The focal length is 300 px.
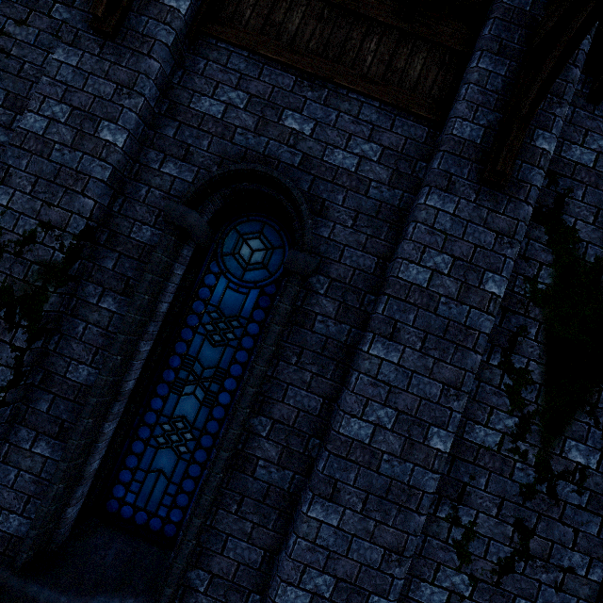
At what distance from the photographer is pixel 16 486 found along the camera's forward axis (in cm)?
286

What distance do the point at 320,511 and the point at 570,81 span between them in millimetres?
4663

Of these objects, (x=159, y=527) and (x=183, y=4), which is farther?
(x=159, y=527)

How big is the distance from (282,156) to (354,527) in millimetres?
3555

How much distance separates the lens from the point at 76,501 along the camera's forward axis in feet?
9.37

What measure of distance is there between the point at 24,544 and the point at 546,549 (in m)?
4.71

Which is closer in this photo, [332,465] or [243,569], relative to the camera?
[332,465]

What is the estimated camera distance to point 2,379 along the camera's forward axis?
2670 mm

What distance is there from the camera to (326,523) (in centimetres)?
259

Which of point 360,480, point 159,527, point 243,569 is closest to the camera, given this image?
point 360,480

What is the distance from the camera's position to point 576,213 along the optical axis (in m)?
3.13

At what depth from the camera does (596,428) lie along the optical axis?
2.96 metres

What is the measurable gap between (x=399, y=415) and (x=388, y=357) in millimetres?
510

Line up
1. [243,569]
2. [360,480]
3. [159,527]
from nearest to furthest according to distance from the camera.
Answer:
1. [360,480]
2. [243,569]
3. [159,527]

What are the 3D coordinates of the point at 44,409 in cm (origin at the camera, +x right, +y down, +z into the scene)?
(-249, 104, 292)

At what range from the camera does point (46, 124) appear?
2.85m

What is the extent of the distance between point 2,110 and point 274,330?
3.70 metres

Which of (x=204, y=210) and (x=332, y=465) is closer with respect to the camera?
(x=332, y=465)

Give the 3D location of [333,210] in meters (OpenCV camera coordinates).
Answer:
(0.33, -0.94, 3.11)

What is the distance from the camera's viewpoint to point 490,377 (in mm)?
2990

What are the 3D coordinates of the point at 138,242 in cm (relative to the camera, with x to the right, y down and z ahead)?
(-166, -60, 306)

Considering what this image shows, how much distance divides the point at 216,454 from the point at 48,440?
167 cm

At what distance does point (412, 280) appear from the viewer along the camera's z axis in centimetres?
277
